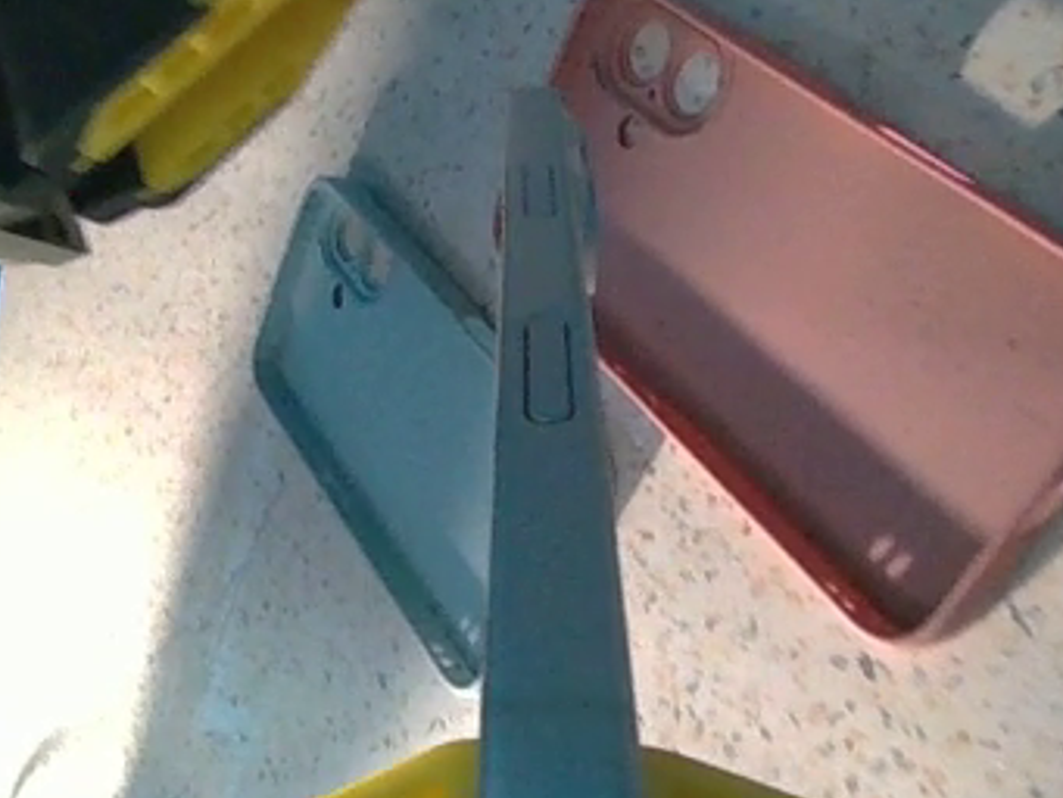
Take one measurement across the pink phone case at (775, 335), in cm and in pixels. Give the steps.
Physical span ≈ 7.5 cm
Edges: (698, 458), (903, 134)
Apparent span = sqrt((903 - 698)^2 + (458 - 134)^2) = 383 px
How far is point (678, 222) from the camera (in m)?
0.262
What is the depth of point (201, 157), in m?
0.255
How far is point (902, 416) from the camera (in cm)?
21.8
